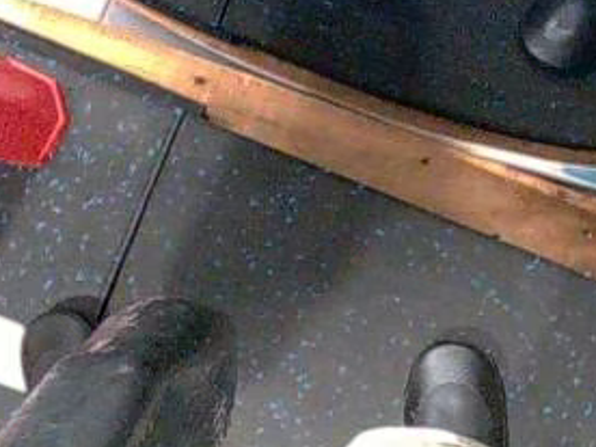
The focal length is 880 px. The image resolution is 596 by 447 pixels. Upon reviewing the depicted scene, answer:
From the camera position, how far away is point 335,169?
697 mm

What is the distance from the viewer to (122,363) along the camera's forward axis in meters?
0.075

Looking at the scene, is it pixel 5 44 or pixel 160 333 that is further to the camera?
pixel 5 44

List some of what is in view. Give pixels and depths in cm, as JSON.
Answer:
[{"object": "floor", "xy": [275, 275], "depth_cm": 64.0}]

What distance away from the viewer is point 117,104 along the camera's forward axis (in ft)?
2.191

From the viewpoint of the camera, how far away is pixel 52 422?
0.069 meters

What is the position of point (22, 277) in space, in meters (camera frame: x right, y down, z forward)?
(-0.200, 0.041, 0.670)

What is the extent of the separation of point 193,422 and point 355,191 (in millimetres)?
561

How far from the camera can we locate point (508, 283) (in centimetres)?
61.5

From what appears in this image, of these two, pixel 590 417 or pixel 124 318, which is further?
pixel 590 417

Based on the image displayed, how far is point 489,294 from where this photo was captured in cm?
61.7

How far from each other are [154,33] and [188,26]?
8.5 centimetres

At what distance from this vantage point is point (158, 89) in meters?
0.690

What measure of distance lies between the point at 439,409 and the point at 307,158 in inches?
9.68

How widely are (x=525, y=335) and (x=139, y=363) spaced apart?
56.8cm

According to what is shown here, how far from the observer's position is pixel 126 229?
0.659m

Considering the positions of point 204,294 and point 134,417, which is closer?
point 134,417

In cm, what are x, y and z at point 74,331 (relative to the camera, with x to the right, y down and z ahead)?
(-15.4, 7.7, 62.9)
